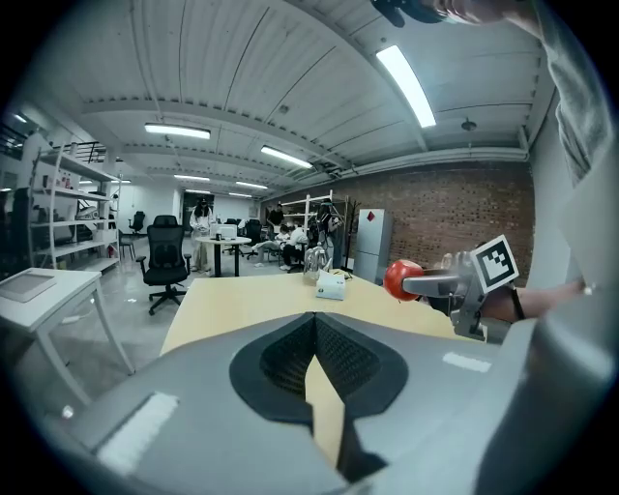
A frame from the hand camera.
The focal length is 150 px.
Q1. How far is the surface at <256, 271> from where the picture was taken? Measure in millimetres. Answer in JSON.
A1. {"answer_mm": 2994}

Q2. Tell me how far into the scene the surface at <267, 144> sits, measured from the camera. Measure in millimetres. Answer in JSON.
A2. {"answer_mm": 2744}

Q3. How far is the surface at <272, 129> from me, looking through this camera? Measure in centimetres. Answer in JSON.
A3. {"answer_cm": 211}

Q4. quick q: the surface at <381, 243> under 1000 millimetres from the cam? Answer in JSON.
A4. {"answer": false}

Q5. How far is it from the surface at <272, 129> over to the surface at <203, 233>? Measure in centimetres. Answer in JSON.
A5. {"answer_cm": 230}

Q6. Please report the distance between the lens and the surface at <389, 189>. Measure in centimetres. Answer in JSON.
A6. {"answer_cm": 280}

